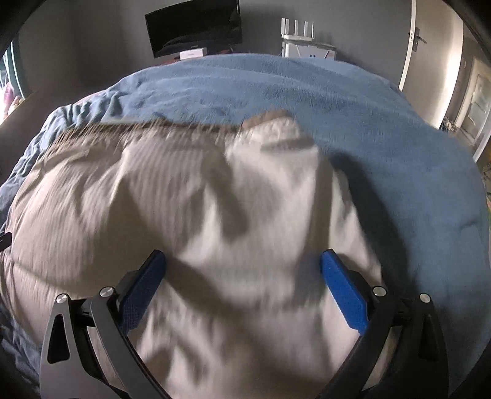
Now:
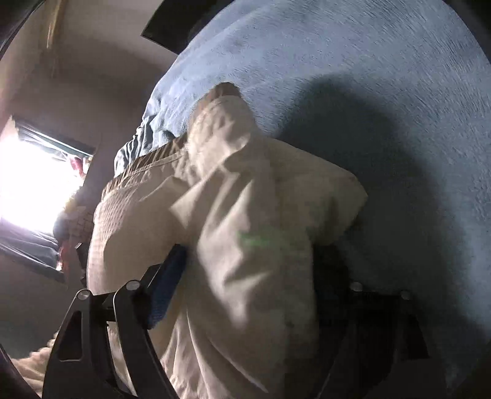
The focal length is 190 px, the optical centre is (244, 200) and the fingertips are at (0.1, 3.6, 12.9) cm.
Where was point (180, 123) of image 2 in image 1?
[184, 113]
